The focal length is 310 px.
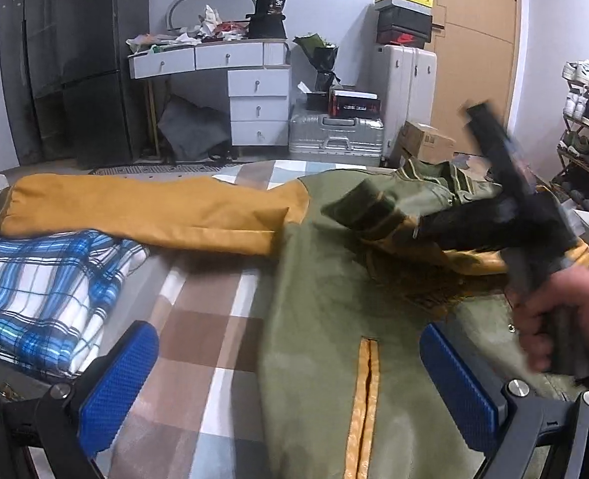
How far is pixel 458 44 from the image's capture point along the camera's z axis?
1.51 m

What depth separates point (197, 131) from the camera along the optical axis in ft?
5.35

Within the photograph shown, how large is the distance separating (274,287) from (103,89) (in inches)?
71.47

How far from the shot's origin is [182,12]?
1.46 meters

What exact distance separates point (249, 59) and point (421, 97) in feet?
2.96

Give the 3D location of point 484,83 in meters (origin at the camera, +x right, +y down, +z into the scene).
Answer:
(1.320, -1.066, 1.628)

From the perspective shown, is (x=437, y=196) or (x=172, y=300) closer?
(x=172, y=300)

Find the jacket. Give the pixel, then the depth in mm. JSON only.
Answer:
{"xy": [388, 396], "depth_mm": 184}

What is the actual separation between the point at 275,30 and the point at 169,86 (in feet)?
2.44

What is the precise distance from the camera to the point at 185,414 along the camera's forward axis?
180 mm

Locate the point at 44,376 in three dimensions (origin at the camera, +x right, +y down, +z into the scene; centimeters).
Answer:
(-16.0, 9.0, 13.4)

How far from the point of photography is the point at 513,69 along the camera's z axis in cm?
151.4

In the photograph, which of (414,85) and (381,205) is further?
(414,85)

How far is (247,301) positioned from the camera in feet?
0.91

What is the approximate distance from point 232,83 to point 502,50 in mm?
1836

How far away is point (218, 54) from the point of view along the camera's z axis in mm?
1336

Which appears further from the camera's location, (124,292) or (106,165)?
(106,165)

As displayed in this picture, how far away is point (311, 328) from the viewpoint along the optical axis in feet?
0.75
